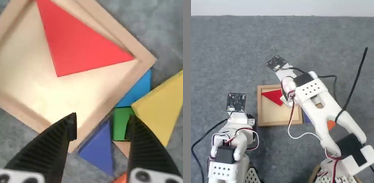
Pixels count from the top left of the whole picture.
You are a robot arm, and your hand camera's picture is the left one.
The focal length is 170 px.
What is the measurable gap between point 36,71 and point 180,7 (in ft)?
0.446

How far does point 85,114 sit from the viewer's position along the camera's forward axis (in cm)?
16.8

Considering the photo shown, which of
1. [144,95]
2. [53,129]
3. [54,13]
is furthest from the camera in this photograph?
[144,95]

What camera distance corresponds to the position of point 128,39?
14.2cm

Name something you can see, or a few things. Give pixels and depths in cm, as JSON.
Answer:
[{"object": "purple triangle", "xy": [99, 149], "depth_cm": 17.0}, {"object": "yellow triangle", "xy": [164, 103], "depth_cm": 15.4}]

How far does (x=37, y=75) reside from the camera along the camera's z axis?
6.09 inches

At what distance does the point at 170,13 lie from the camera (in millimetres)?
147

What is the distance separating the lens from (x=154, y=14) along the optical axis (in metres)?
0.147

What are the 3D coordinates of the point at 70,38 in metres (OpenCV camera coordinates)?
(-0.016, -0.043, 0.139)

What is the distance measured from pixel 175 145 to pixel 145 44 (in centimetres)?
11.2

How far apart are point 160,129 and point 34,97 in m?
0.119

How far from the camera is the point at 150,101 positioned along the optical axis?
0.491 ft

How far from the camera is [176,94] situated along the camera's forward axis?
15.5cm

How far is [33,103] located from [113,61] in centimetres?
8.3

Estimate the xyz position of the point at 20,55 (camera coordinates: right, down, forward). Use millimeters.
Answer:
(-61, -31, 149)

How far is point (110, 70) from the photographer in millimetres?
156

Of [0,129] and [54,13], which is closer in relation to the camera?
[54,13]

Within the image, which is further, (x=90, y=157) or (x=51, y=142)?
(x=90, y=157)
